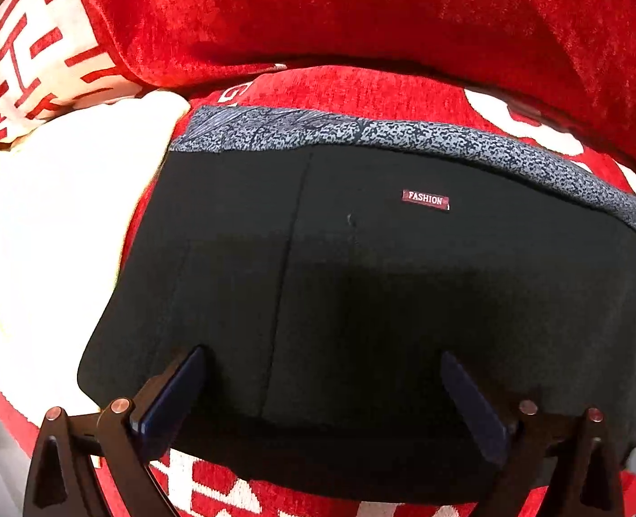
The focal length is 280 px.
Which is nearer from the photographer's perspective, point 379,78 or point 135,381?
point 135,381

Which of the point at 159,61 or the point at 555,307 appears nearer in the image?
the point at 555,307

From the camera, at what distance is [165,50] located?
0.165m

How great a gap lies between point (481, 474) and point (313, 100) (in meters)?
0.232

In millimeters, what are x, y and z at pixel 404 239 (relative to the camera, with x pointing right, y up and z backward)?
(35, 8, -107)

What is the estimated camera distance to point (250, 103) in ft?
0.585

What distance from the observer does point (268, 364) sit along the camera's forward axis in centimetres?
10.0

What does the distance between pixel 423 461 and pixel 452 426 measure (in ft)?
0.061

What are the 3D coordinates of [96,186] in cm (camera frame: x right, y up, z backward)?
(-18.2, 6.1, -16.9)

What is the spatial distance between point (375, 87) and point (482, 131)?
9.5 centimetres

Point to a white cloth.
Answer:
(50, 239)

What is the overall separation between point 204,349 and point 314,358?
0.150 ft

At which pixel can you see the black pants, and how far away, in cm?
[365,275], 10.5 cm

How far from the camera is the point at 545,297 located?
0.094 metres

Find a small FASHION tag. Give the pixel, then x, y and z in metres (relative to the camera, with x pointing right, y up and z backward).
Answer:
[425,198], at (0.045, 0.025, -0.109)

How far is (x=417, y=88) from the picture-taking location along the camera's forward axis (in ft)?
0.545

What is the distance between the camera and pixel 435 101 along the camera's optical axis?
0.162 meters

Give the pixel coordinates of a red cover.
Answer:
[410, 18]

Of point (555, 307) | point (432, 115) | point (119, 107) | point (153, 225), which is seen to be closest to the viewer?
point (555, 307)

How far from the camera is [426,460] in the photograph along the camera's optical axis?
0.271 ft

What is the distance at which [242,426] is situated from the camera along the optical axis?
0.094 meters
